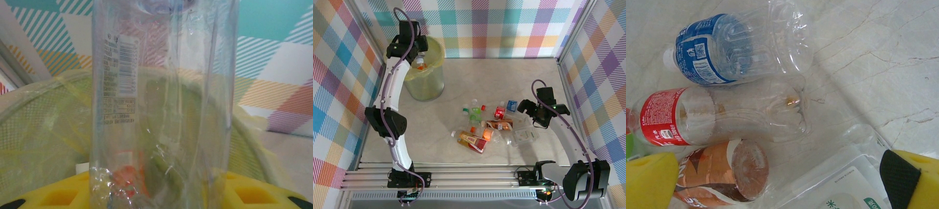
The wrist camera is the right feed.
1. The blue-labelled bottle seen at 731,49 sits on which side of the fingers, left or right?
left
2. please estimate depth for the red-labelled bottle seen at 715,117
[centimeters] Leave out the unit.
19
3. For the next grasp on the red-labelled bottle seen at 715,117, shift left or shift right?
left
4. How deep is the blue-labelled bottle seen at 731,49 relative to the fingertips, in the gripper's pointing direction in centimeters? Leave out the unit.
9
